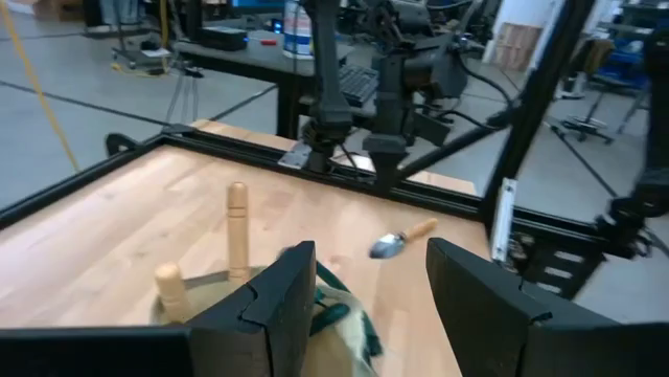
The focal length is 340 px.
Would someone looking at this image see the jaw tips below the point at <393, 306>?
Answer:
no
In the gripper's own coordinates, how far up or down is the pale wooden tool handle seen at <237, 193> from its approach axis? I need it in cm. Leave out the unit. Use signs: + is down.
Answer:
4
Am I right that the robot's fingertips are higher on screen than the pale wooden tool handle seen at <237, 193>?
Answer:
no
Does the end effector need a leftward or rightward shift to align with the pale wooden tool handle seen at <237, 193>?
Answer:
left
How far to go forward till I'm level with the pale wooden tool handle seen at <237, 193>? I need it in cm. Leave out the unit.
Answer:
16
